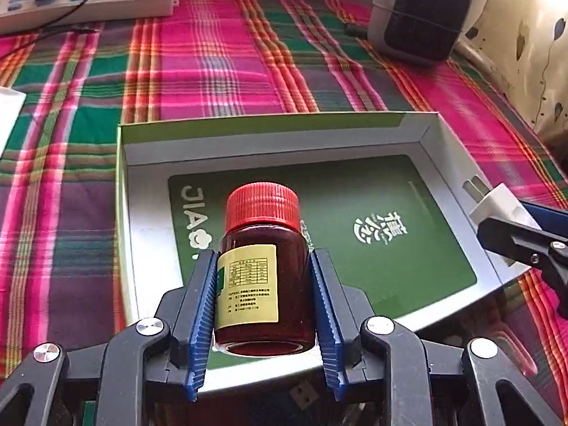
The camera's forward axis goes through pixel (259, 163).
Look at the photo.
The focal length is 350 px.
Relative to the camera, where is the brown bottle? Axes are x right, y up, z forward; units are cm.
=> [0.2, -3.9, 9.2]
